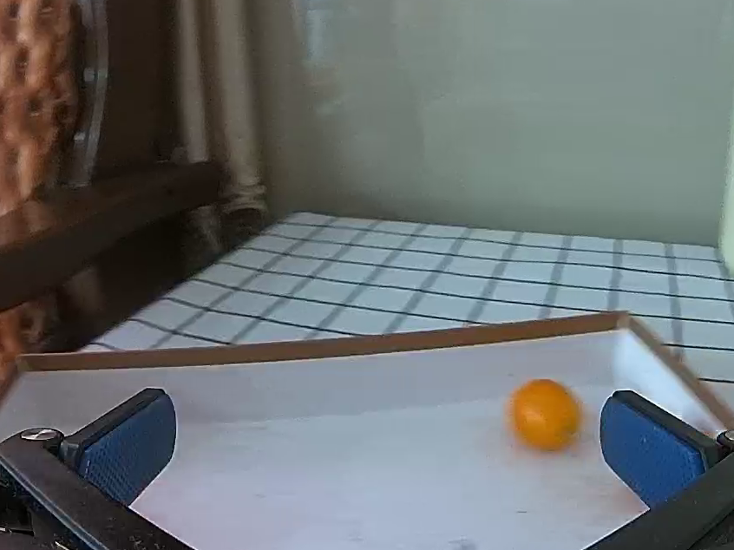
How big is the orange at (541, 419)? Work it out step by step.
Physical span ≈ 3.2 cm
Edge pixels: (533, 445), (555, 381)
Span in the image = √((555 − 533)² + (445 − 381)²) = 68 px
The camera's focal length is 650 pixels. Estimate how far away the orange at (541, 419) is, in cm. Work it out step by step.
Depth = focal length × physical span / span in the image = 650 × 3.2 / 68 = 30.6 cm
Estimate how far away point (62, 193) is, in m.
0.53
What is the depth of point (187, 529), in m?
0.25
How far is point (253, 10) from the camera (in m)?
0.66
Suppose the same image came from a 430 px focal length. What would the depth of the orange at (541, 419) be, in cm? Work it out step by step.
Depth = focal length × physical span / span in the image = 430 × 3.2 / 68 = 20.2 cm
